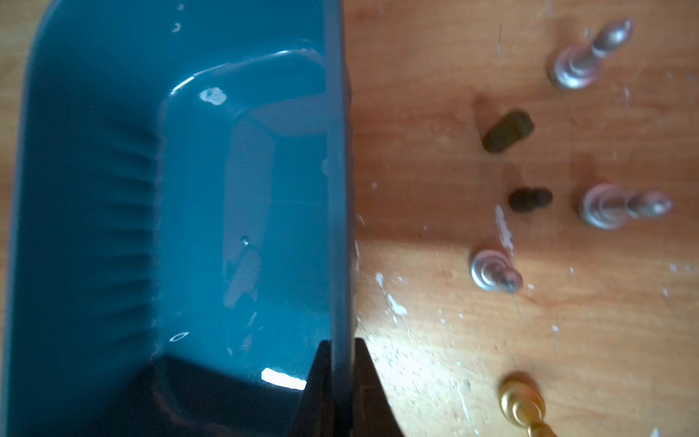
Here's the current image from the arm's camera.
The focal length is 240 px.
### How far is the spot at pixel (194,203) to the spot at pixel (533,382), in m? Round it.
0.25 m.

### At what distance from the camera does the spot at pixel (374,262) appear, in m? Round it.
0.19 m.

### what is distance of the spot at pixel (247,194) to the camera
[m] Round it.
0.16 m.

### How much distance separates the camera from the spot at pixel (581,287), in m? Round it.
0.16 m.

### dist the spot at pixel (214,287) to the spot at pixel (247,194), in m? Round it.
0.06 m.

